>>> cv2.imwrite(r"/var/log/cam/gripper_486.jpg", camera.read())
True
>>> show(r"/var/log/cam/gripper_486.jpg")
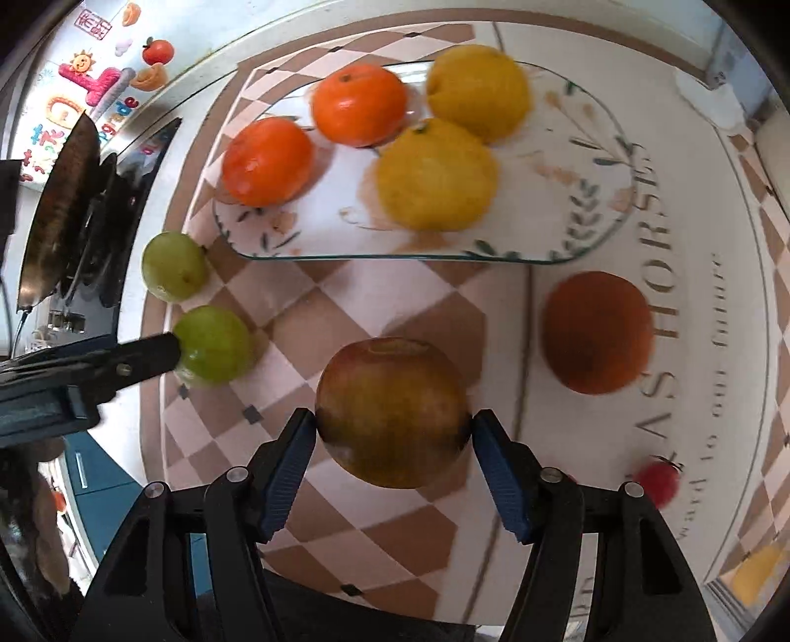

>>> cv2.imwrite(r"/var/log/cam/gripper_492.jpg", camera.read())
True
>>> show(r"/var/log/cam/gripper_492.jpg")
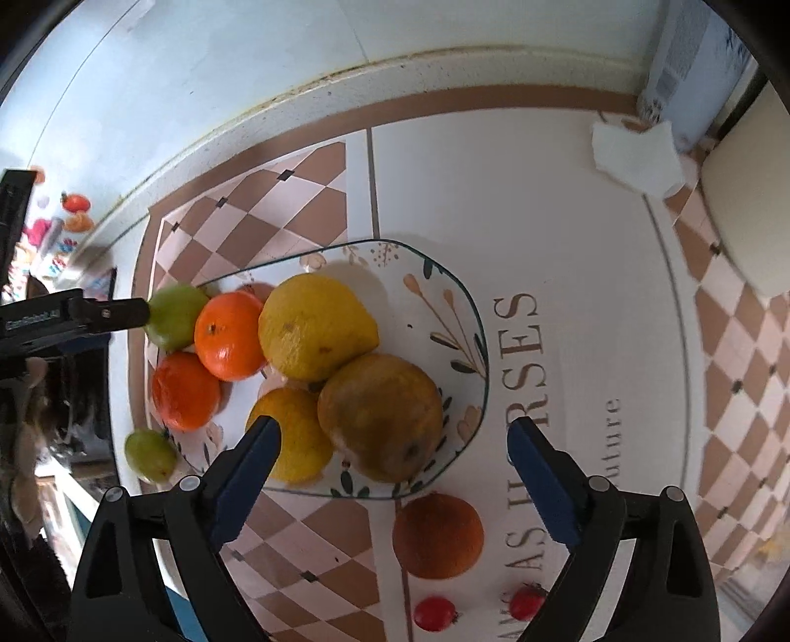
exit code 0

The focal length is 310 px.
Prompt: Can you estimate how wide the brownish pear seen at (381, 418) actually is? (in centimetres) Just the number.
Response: 5.2

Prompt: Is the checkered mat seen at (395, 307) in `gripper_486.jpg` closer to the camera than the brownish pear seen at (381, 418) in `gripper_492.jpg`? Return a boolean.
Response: False

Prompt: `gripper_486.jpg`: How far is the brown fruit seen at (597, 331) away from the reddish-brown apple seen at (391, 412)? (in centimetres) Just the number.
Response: 8.4

